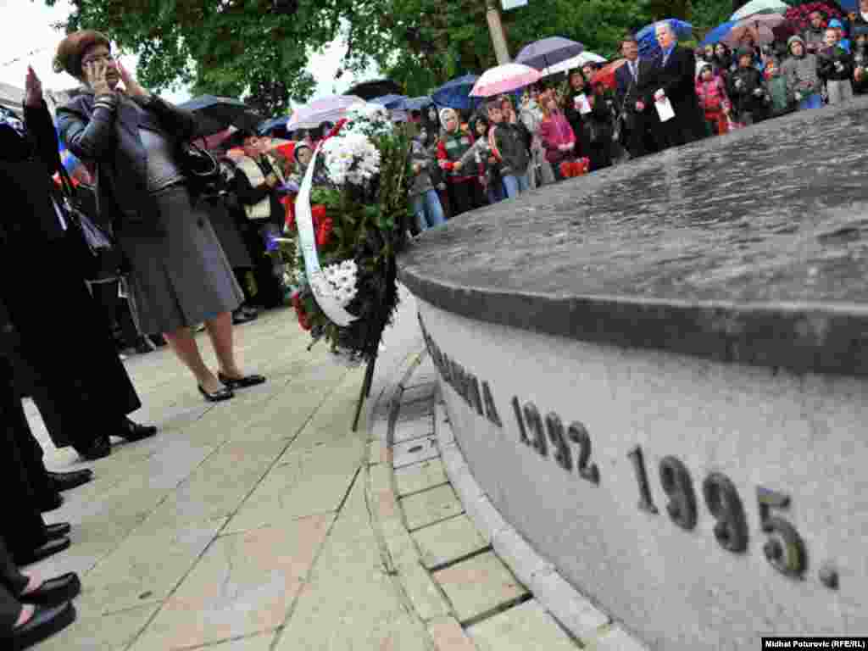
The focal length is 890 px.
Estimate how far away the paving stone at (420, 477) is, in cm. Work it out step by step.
Endpoints: (395, 484), (444, 469)
Real span ≈ 20.2 cm
Apparent span = √((444 - 395)² + (484 - 469)²) = 51 px
Distance = focal length · real span / apparent span = 890 · 20.2 / 51 = 352.5 cm
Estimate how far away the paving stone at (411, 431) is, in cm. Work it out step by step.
Endpoints: (394, 432), (433, 426)
Real span ≈ 19.1 cm
Apparent span = √((433 - 394)² + (432 - 426)²) = 39 px
Distance = focal length · real span / apparent span = 890 · 19.1 / 39 = 435.9 cm
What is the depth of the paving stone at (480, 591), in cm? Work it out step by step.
Endpoints: (449, 603), (513, 574)
Real span ≈ 19.7 cm
Apparent span = √((513 - 449)² + (603 - 574)²) = 70 px
Distance = focal length · real span / apparent span = 890 · 19.7 / 70 = 250.5 cm
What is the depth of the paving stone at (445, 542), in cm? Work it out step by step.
Endpoints: (419, 554), (479, 530)
Real span ≈ 20.5 cm
Apparent span = √((479 - 419)² + (554 - 530)²) = 65 px
Distance = focal length · real span / apparent span = 890 · 20.5 / 65 = 280.7 cm
